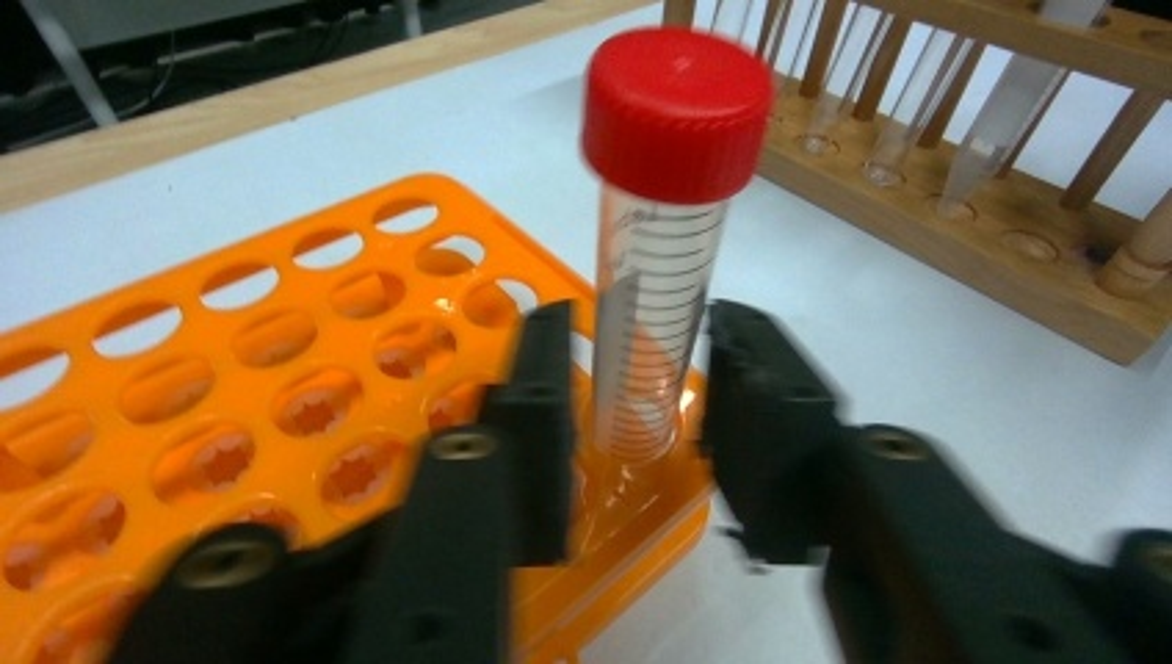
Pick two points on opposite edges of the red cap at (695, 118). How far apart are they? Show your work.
True span ≈ 1.7 cm
Endpoints: (586, 100), (764, 130)
Apparent span = √((764 - 586)² + (130 - 100)²) = 181 px
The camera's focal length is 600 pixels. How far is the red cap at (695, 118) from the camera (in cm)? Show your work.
Distance = focal length × true span / apparent span = 600 × 1.7 / 181 = 5.6 cm
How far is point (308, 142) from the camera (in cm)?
28.0
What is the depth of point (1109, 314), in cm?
19.2
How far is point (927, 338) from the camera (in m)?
0.203
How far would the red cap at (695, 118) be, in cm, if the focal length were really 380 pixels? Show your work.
Distance = focal length × true span / apparent span = 380 × 1.7 / 181 = 3.6 cm
